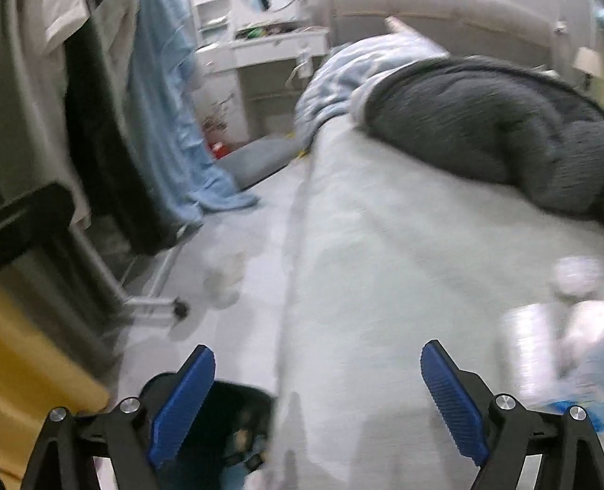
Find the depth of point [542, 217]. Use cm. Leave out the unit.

24.9

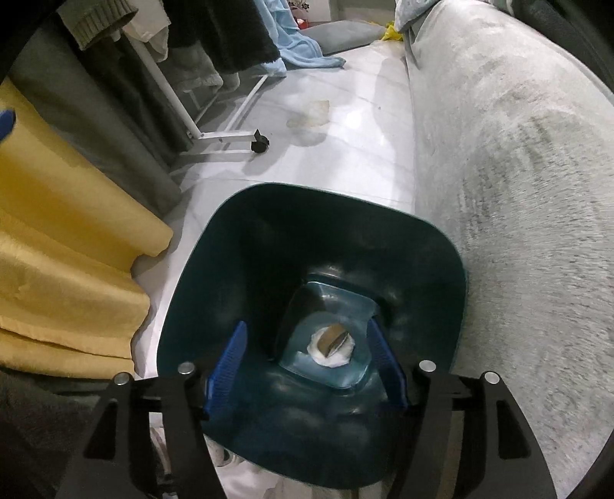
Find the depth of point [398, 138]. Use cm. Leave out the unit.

54.4

